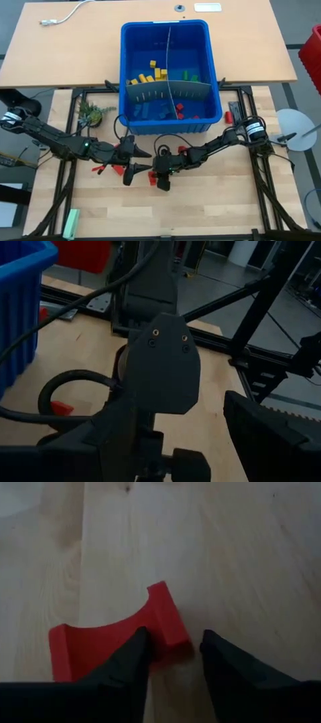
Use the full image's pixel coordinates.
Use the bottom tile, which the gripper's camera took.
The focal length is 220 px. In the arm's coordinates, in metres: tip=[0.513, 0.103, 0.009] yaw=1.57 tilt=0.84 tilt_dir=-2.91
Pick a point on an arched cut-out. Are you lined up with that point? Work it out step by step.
Arched cut-out: at (115, 639)
Where the gripper would land if lowered vertically: (173, 639)
Error right in the image ≈ -0.028 m
Error up in the image ≈ 0.000 m
Image right, in the arm's axes = (cos(yaw), sin(yaw)) = (cos(1.57), sin(1.57)) = (0.001, 1.000)
Image up, in the arm's axes = (-sin(yaw), cos(yaw)) = (-1.000, 0.001)
Move = error right × image right + error up × image up = -0.028 × (0.001, 1.000) + 0.000 × (-1.000, 0.001) = (0.000, -0.028) m
Target = tip + move = (0.513, 0.103) + (0.000, -0.028) = (0.513, 0.075) m
Distance to move = √(0.000² + (-0.028)²) = 0.028 m
Lined up (within 0.02 m)? 0.028 ≥ 0.02, so no
